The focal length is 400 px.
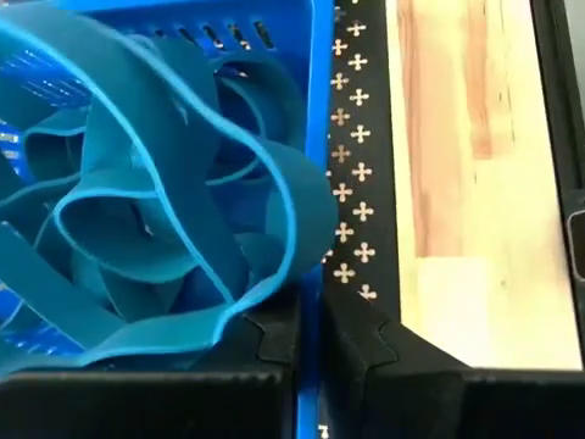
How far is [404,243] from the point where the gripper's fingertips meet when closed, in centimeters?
19.7

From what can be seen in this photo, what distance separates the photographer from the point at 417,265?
28.6 centimetres

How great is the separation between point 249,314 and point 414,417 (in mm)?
40

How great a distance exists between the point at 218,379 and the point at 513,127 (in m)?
0.320

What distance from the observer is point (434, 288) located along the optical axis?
0.922 feet

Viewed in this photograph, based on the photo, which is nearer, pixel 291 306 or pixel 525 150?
pixel 291 306

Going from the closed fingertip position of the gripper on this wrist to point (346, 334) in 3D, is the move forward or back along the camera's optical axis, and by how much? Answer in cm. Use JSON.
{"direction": "back", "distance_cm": 4.1}

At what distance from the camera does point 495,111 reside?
300 millimetres

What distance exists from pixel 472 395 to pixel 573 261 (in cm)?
27.9

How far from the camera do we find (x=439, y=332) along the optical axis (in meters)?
0.275

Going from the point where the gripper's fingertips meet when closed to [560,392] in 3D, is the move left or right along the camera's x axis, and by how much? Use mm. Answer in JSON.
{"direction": "right", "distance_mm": 21}

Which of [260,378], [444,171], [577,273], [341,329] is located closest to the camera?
[260,378]

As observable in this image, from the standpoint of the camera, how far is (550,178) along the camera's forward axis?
286mm

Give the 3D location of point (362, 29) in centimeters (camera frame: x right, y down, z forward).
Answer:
(5.5, -15.0, 31.6)

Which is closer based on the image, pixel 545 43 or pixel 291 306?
pixel 291 306

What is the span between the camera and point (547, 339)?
0.871 ft

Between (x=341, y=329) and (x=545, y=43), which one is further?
(x=545, y=43)

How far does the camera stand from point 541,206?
28.3cm

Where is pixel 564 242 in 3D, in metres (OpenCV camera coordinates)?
(0.182, 0.015, 0.276)

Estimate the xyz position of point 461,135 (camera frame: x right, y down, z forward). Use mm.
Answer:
(124, -62, 301)

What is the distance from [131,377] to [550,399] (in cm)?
3.7

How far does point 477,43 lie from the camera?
1.015 feet

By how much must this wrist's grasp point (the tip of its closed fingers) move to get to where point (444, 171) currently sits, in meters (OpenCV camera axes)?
(0.108, -0.055, 0.187)

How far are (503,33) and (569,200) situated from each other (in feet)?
0.436

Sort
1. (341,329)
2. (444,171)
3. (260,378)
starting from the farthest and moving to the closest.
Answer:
(444,171)
(341,329)
(260,378)

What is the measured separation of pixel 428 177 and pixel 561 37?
134 mm

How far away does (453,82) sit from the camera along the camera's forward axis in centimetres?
31.0
